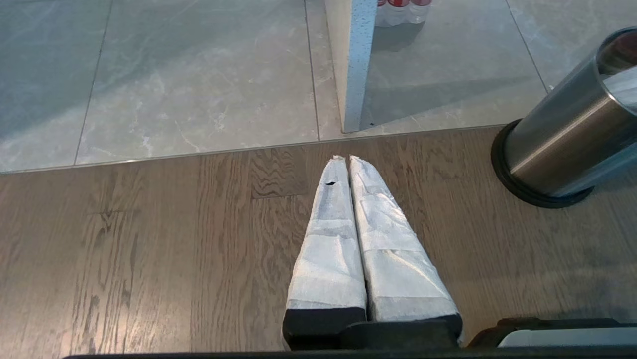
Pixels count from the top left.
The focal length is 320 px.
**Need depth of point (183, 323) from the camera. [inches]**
Point (183, 323) appears at a camera distance of 25.8 inches.

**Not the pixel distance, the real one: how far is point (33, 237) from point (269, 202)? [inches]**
A string stretched from point (33, 237) to point (269, 202) would measure 21.4 inches.

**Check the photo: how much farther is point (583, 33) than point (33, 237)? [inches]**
From the camera, point (583, 33) is more distant than point (33, 237) by 7.4 inches.

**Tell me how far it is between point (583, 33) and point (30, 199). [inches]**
Measured point to point, point (583, 33) and point (30, 199) are 60.4 inches apart.

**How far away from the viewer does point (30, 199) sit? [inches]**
The depth of point (30, 199) is 30.3 inches.

